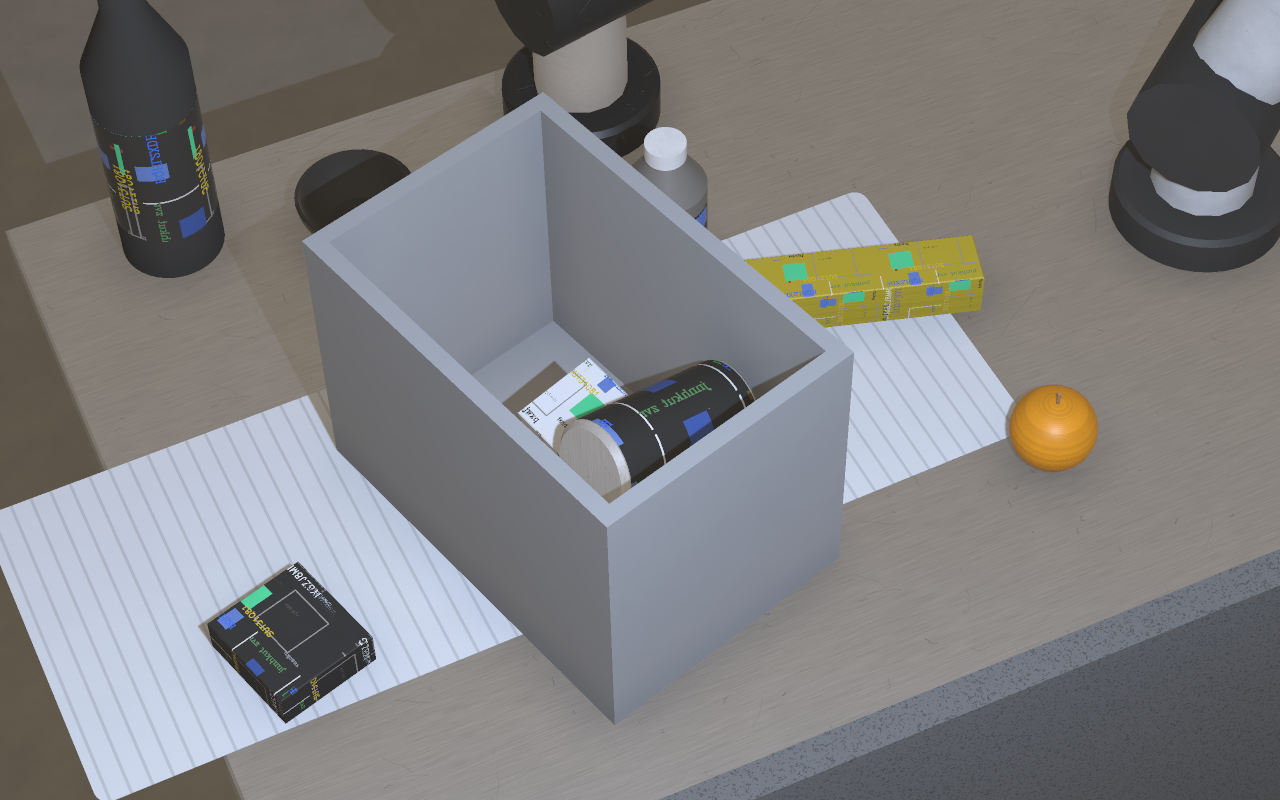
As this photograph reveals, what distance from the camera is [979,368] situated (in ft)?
6.450

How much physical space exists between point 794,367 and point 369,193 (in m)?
0.469

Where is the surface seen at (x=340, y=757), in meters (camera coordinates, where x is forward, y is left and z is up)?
(1.774, 0.193, -0.231)

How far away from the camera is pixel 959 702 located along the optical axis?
140.9cm

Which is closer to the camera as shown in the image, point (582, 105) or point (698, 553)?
point (698, 553)

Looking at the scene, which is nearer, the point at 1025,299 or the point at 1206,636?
the point at 1206,636

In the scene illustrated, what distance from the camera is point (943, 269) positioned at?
197.5 centimetres

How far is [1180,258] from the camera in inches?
79.03

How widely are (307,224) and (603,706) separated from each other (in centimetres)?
45.7

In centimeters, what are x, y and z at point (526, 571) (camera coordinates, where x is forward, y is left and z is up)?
(176.0, 7.3, -11.0)

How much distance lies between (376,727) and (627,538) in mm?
257

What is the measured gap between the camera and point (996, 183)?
2.077m

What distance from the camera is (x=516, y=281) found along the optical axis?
1.931 meters

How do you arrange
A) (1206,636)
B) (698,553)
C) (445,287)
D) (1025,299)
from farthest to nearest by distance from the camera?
(1025,299) > (445,287) > (698,553) > (1206,636)

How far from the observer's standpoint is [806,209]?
2.063 meters

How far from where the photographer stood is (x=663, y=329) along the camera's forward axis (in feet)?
6.097

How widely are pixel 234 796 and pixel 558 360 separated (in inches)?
32.31
